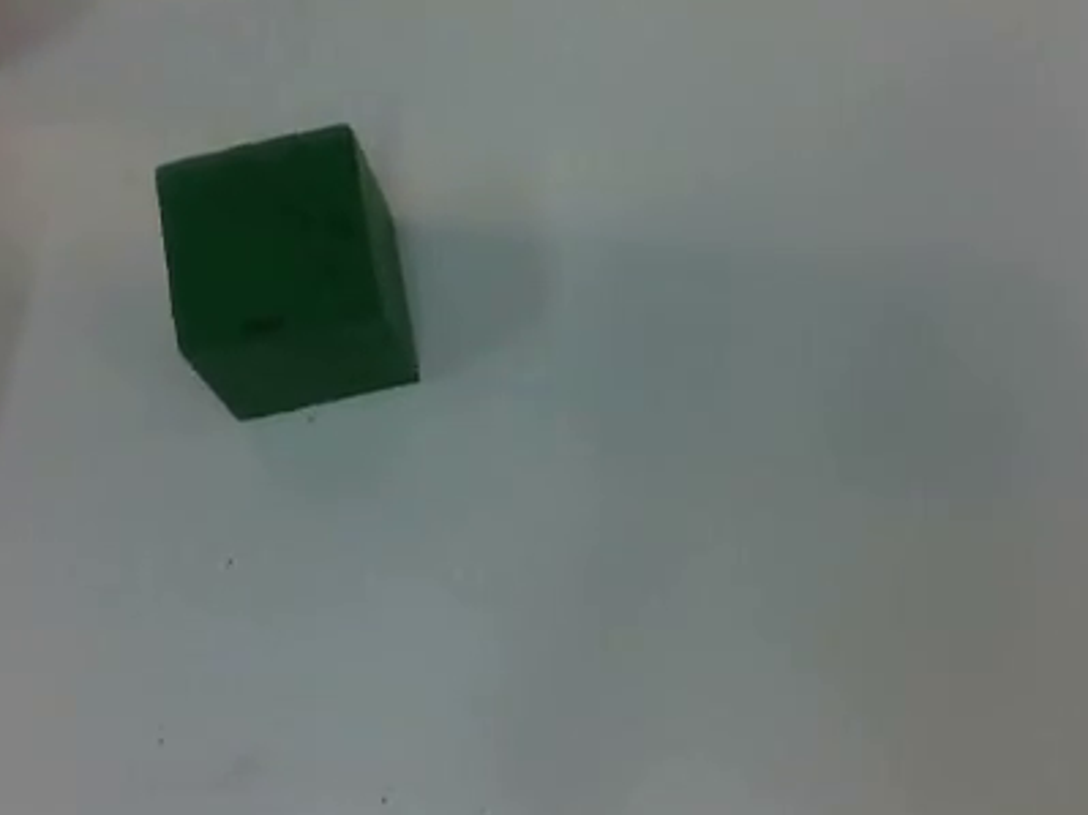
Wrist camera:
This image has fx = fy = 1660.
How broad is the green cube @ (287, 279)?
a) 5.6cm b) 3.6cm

a

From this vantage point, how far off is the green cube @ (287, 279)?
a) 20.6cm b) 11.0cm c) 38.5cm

c

